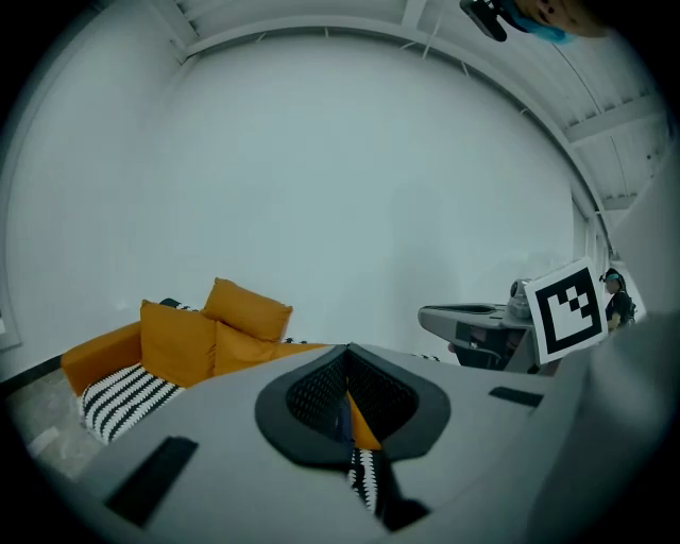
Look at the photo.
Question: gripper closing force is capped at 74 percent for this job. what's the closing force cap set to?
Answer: the closing force is capped at 74 percent.

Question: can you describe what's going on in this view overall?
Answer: it's a fisheye view of a room with a big plain pale wall and exposed beams along the ceiling. there's an orange sofa with cushions and a black and white patterned cover on the left, and a grey device with a black and white marker on the right. a grey gripper fills the bottom of the frame, and a person is visible off at the right edge.

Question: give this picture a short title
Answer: gripper's view of a lounge area

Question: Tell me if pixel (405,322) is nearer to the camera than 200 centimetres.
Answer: yes

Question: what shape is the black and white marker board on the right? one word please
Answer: square

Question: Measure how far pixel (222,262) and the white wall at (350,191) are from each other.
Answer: ~65.1 centimetres

